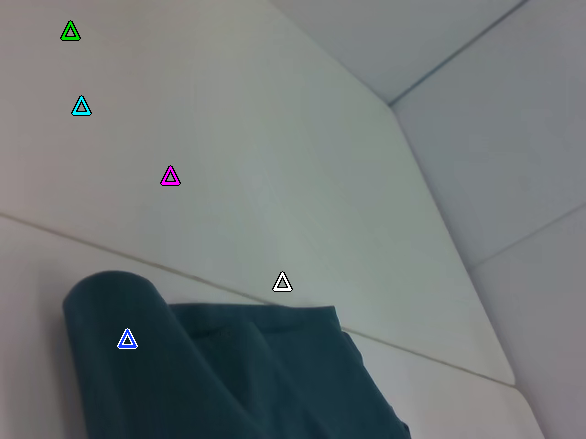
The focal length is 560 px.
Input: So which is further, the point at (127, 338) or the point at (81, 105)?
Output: the point at (81, 105)
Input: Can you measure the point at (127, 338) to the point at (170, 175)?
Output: 189 millimeters
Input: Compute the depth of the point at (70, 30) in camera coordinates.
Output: 430 millimeters
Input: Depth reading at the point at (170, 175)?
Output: 424 millimeters
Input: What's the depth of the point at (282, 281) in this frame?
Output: 460 millimeters
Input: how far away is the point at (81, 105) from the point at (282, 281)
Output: 203 millimeters
